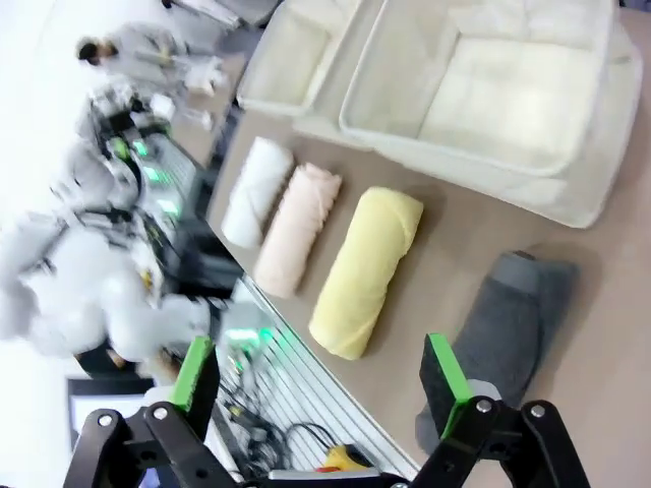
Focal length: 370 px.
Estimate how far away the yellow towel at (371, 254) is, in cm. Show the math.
Actual size ~ 21.1 cm
Edge pixels: (330, 352), (398, 192)
Apparent size = sqrt((398 - 330)**2 + (352 - 192)**2) = 174 px
Depth = focal length * actual size / apparent size = 370 * 21.1 / 174 = 44.9 cm
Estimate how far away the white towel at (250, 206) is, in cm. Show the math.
Actual size ~ 21.3 cm
Edge pixels: (235, 244), (276, 143)
Apparent size = sqrt((276 - 235)**2 + (244 - 143)**2) = 109 px
Depth = focal length * actual size / apparent size = 370 * 21.3 / 109 = 72.3 cm
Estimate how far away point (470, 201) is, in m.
0.395
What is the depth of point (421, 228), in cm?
44.5
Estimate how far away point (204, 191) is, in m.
1.821
